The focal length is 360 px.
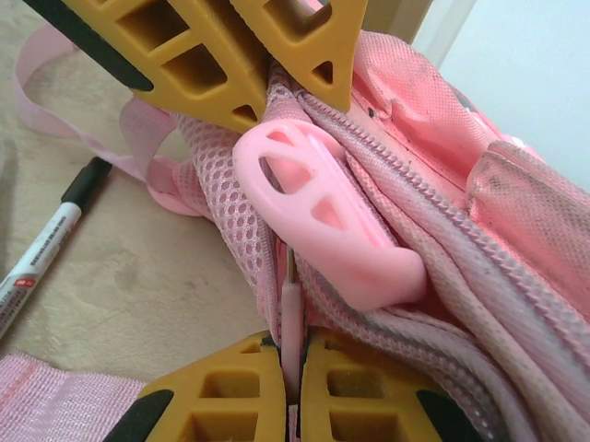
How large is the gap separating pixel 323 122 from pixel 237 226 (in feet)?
0.10

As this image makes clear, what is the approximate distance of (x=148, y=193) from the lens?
21.3 centimetres

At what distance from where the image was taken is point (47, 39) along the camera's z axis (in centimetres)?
31.0

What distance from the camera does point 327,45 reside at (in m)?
0.07

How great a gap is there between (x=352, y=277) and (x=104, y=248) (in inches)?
5.85

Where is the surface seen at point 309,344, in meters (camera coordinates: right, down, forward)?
(0.004, 0.028, 0.081)

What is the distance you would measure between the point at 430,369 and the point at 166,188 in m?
0.17

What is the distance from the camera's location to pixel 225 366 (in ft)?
0.24

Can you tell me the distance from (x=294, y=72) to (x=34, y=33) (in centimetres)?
34.0

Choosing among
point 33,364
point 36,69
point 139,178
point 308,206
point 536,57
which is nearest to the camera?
point 308,206

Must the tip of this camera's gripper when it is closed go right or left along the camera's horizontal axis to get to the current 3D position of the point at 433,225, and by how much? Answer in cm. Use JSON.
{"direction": "right", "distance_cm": 2.6}

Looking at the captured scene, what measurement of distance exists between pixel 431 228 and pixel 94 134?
24.0cm

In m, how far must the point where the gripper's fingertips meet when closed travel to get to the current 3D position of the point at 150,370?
0.07

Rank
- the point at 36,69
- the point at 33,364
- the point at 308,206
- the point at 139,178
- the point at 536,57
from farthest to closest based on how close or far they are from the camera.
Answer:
1. the point at 536,57
2. the point at 36,69
3. the point at 139,178
4. the point at 33,364
5. the point at 308,206

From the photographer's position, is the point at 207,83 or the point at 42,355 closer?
the point at 207,83

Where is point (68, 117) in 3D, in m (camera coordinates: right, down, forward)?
(-0.153, -0.069, 0.246)

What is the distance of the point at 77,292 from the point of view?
6.00 inches

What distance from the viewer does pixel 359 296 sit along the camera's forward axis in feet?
0.22

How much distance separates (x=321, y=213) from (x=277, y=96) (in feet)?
0.10

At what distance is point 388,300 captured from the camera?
6.8 cm

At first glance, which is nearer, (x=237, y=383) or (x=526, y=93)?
(x=237, y=383)

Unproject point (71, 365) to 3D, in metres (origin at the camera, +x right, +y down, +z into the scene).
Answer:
(-0.080, 0.053, 0.130)

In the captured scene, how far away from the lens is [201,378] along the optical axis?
6.7 cm

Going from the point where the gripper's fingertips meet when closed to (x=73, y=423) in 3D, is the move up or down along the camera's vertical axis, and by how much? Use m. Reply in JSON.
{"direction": "down", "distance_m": 0.033}

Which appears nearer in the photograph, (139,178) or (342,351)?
(342,351)

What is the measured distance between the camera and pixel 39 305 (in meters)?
0.14

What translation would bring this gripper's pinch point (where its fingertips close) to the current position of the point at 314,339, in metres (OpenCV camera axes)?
(0.004, -0.006, -0.010)
